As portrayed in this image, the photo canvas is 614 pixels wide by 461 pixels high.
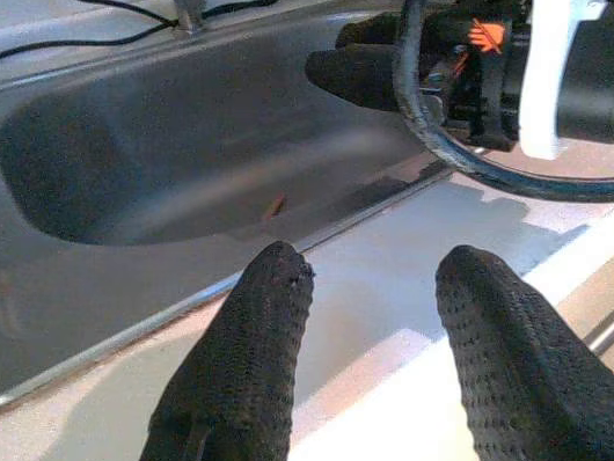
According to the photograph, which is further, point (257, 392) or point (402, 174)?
point (402, 174)

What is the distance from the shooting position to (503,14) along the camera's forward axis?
0.485ft

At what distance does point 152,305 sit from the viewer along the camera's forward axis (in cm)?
17.5

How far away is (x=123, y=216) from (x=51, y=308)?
1.056 ft

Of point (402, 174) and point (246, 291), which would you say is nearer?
point (246, 291)

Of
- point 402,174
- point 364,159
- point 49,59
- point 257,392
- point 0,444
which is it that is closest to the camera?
point 257,392

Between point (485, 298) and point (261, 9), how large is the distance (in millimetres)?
609

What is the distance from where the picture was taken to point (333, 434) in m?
0.135

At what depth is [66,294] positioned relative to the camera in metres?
0.188

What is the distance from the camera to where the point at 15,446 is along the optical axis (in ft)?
0.454

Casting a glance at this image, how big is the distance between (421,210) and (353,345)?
8.0 centimetres

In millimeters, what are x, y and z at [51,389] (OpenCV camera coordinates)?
(-82, 52, 153)

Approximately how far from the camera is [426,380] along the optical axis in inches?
6.06

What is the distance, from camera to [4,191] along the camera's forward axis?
275 millimetres

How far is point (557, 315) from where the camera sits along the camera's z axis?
7.0 centimetres

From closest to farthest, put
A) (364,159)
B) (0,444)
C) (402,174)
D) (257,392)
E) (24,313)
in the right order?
(257,392) < (0,444) < (24,313) < (402,174) < (364,159)

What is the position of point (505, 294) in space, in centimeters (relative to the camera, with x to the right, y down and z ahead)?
(3.2, 1.1, 7.4)

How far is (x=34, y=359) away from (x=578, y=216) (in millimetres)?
214

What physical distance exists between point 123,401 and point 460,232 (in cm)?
13.8

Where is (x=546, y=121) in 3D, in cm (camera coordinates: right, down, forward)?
(7.9, -3.6, 14.9)

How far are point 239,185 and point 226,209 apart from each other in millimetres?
40

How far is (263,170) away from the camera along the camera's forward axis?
0.582 m

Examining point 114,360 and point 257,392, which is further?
point 114,360
